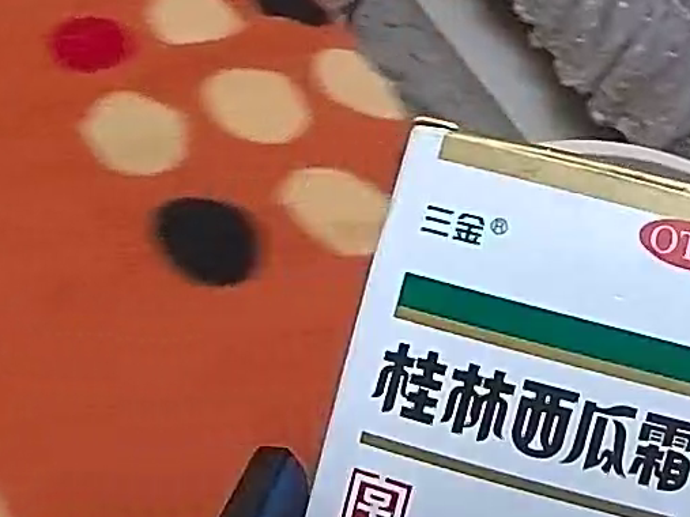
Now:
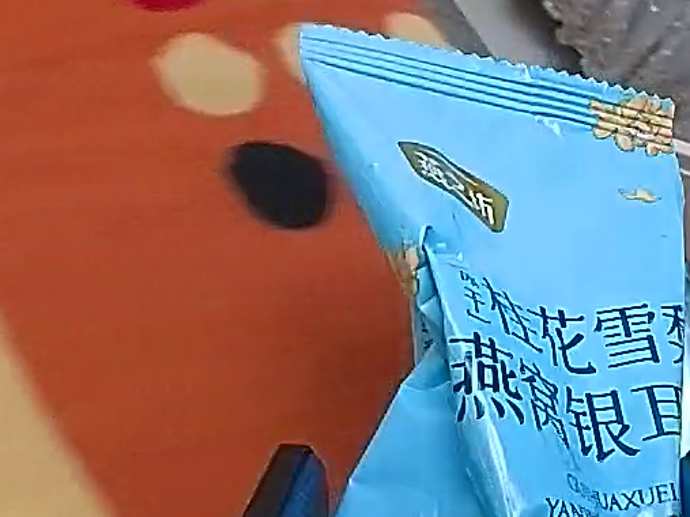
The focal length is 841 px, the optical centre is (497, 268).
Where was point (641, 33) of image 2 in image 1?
[613, 30]
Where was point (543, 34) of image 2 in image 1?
[516, 38]
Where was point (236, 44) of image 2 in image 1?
[162, 98]
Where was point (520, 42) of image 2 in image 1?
[494, 48]
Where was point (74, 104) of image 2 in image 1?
[5, 175]
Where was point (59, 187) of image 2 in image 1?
out of view
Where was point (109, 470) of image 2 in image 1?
out of view
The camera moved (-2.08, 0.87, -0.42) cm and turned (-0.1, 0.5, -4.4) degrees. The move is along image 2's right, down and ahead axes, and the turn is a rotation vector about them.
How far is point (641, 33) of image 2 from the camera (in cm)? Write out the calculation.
In image 1: (613, 30)
Lens distortion: too large to triangulate
Depth by eye ≈ 91.7 cm
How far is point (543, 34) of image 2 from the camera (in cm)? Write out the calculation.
In image 1: (516, 38)
Lens distortion: too large to triangulate
Depth by eye ≈ 112.2 cm
